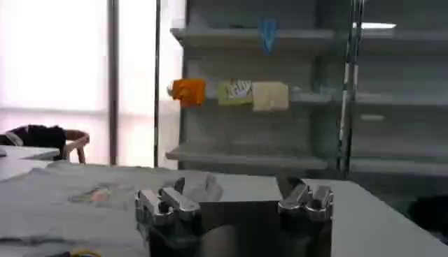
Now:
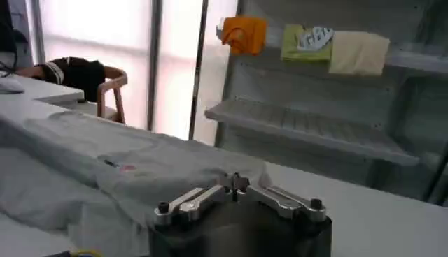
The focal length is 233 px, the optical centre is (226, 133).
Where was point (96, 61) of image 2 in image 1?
[56, 126]
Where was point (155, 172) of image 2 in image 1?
[138, 186]
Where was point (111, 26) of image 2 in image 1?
[69, 93]
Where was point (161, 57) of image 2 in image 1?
[120, 116]
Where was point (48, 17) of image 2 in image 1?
out of view
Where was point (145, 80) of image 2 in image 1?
[105, 138]
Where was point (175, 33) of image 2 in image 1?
[131, 94]
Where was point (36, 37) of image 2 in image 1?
out of view
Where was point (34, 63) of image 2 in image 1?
out of view
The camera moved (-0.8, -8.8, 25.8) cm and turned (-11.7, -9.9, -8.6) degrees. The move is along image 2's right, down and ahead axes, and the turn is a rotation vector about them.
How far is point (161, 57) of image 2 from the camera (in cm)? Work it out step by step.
In image 1: (120, 116)
Lens distortion: small
Corrected for the turn = (120, 116) rotated by (11.7, 9.9, 8.6) degrees = (169, 57)
Disparity in x = 169 - 161 = 8 px, too small to triangulate
Estimated depth: about 178.0 cm
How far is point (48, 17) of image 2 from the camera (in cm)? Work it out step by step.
In image 1: out of view, so can't triangulate
Estimated depth: about 202.3 cm
